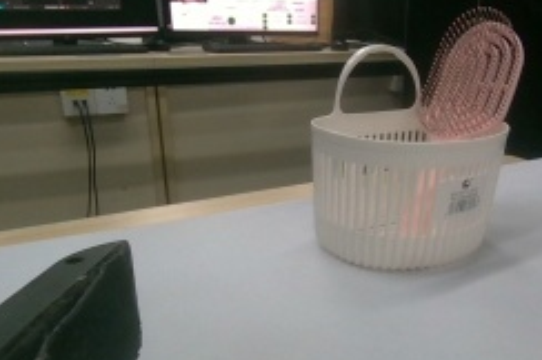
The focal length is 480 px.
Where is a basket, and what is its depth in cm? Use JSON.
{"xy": [403, 187], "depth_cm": 33.1}
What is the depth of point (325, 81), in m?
1.658
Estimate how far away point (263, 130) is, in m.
1.625
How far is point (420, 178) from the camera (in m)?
0.328
